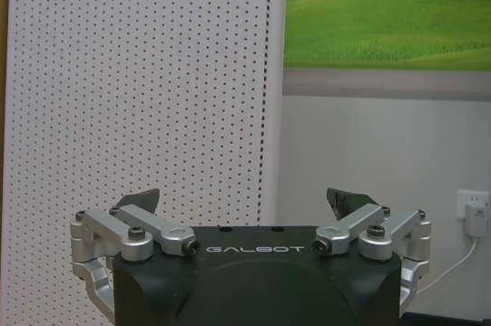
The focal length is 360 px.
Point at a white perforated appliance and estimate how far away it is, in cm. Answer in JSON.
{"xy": [146, 18], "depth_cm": 65.1}
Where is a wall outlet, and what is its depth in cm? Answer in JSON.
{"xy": [466, 196], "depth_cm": 99.5}
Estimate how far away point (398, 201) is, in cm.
103.0
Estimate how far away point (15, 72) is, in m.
0.699
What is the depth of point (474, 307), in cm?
100.4
